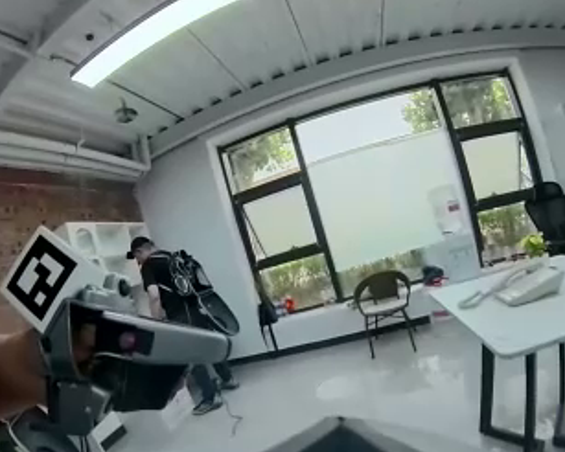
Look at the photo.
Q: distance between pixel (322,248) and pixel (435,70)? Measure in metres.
2.35
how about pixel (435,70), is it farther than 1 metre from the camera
Yes.
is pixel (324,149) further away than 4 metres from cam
No.
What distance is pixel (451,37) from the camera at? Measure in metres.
2.40
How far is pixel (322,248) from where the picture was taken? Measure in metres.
3.14
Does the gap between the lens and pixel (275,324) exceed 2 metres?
Yes.
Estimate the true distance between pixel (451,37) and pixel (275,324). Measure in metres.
3.66
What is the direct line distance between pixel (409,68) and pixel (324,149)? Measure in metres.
1.27
